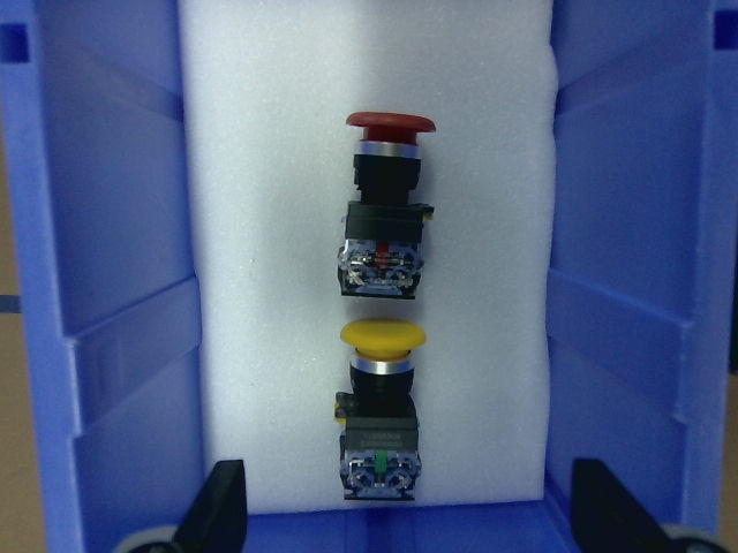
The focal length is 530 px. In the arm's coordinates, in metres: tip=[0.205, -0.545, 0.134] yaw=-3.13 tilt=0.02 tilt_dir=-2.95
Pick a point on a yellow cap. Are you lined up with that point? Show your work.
Yellow cap: at (377, 339)
Where the gripper would land: (397, 388)
Error right in the image ≈ -0.009 m
Error up in the image ≈ 0.023 m
Image right, in the arm's axes = (cos(yaw), sin(yaw)) = (cos(-3.13), sin(-3.13)) = (-1.000, -0.012)
Image up, in the arm's axes = (-sin(yaw), cos(yaw)) = (0.012, -1.000)
Move = error right × image right + error up × image up = -0.009 × (-1.000, -0.012) + 0.023 × (0.012, -1.000) = (0.009, -0.023) m
Target = tip + move = (0.205, -0.545) + (0.009, -0.023) = (0.214, -0.568) m
Length of the move = √(0.009² + (-0.023)²) = 0.025 m
Lined up (within 0.02 m)? 0.025 ≥ 0.02, so no
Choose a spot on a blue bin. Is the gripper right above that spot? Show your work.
Blue bin: at (644, 258)
Where the gripper would land: (397, 388)
Error right in the image ≈ 0.079 m
Error up in the image ≈ 0.061 m
Image right, in the arm's axes = (cos(yaw), sin(yaw)) = (cos(-3.13), sin(-3.13)) = (-1.000, -0.012)
Image up, in the arm's axes = (-sin(yaw), cos(yaw)) = (0.012, -1.000)
Move = error right × image right + error up × image up = 0.079 × (-1.000, -0.012) + 0.061 × (0.012, -1.000) = (-0.078, -0.062) m
Target = tip + move = (0.205, -0.545) + (-0.078, -0.062) = (0.127, -0.607) m
Length of the move = √((-0.078)² + (-0.062)²) = 0.100 m
Lined up (within 0.02 m)? 0.100 ≥ 0.02, so no
